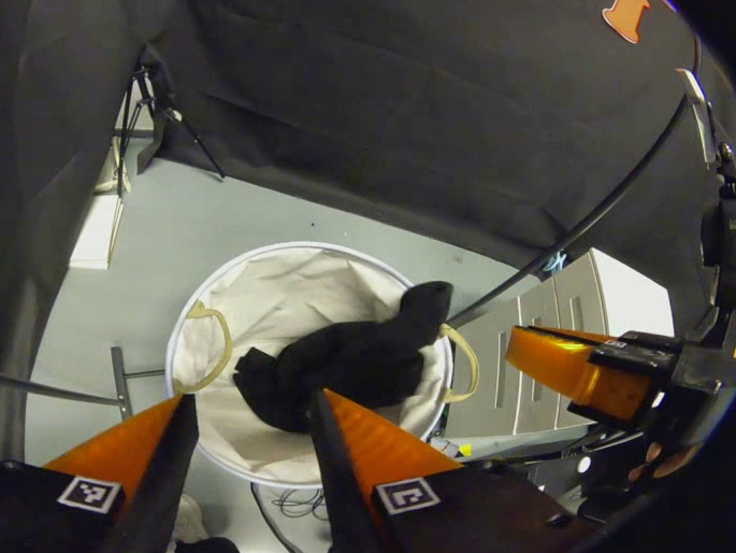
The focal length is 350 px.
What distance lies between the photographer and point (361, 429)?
13.0 cm

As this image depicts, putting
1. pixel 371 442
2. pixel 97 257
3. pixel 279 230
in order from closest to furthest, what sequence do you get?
1. pixel 371 442
2. pixel 97 257
3. pixel 279 230

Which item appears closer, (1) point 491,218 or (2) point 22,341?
(2) point 22,341

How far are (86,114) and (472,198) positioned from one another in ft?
3.587

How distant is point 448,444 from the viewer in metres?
0.874

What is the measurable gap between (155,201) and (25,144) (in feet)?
1.583

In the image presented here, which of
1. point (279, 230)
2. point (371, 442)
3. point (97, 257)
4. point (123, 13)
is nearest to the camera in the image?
point (371, 442)

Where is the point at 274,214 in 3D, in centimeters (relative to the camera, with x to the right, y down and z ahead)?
(-28.5, -21.7, 101.6)

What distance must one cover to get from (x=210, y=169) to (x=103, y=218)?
1.278ft

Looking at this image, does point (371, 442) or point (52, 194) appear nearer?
point (371, 442)

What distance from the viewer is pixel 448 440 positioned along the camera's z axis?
0.890 m

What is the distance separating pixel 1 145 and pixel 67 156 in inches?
8.40

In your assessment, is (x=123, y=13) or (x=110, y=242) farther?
(x=110, y=242)

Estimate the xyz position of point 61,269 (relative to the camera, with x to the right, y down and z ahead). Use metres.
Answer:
(-0.787, -0.002, 0.635)

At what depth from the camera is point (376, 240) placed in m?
1.149

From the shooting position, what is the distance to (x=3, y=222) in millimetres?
381

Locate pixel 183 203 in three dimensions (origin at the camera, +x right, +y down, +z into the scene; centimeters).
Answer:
(-54.0, -24.5, 88.8)

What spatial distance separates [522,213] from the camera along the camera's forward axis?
3.345 feet

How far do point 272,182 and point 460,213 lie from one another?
2.021ft

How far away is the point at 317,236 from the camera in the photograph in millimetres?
1053

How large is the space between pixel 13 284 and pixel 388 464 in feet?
2.766

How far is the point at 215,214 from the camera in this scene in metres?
0.925

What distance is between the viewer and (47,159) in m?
0.455
